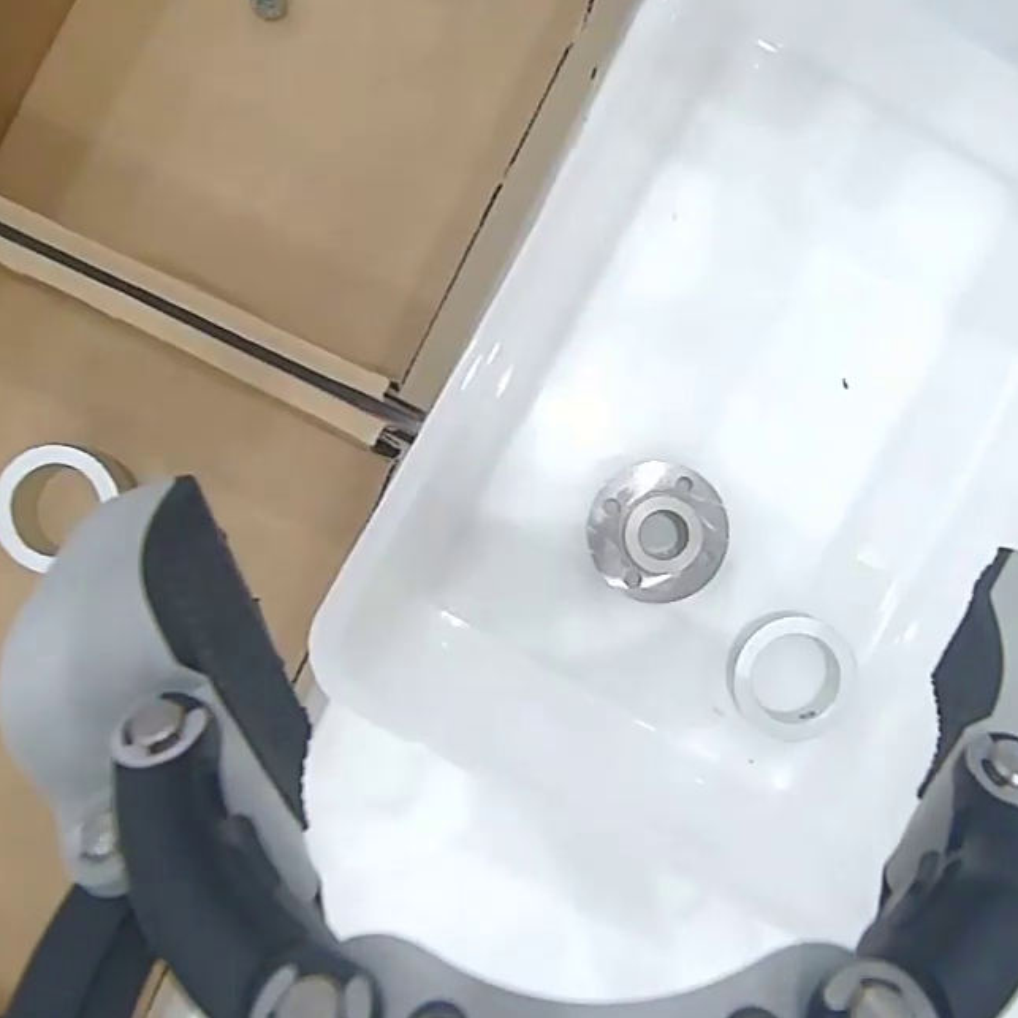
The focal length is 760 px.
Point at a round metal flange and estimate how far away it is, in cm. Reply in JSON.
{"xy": [656, 534], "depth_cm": 29.7}
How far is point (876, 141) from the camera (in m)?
0.309
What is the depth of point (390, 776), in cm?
30.4
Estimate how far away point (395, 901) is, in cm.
30.6
